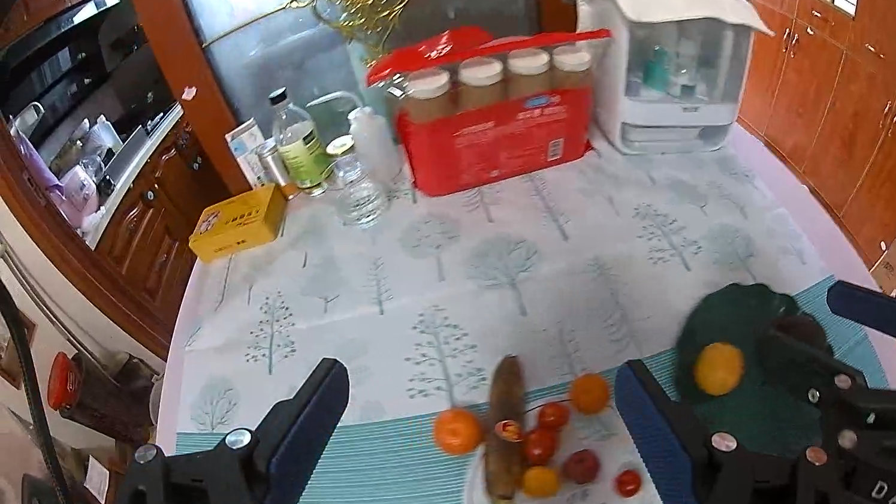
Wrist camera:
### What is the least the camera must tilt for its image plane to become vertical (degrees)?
49°

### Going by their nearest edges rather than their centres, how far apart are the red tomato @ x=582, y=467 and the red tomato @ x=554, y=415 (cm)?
3 cm

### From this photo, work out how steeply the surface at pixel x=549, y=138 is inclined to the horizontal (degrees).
83°

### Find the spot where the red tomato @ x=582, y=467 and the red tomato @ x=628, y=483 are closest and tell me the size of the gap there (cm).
2 cm

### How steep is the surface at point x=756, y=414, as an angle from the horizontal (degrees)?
0°

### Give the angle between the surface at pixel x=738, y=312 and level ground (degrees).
22°

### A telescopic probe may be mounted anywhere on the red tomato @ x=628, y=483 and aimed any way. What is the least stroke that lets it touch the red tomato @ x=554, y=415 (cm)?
7 cm

